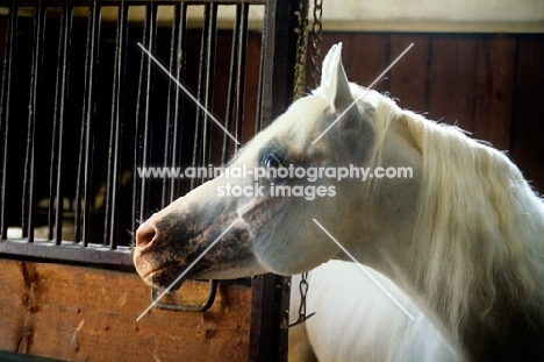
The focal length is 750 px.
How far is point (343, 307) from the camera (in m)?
1.899
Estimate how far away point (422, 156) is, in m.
1.442
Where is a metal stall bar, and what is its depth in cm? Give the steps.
Pixel: (30, 126)
Opposite edges: (28, 240), (40, 2)
Span in the image = √((40 - 28)² + (240 - 2)²) = 238 px
Real span ≈ 57.5 cm
Distance from the camera = focal length × real span / span in the image = 750 × 57.5 / 238 = 181.2 cm
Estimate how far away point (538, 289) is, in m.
1.398
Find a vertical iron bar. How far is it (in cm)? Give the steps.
Pixel: (115, 128)
Opposite edges: (111, 247), (122, 2)
Span in the image = √((122 - 111)² + (247 - 2)²) = 245 px
Real span ≈ 56.5 cm
Distance from the camera = focal length × real span / span in the image = 750 × 56.5 / 245 = 173.0 cm
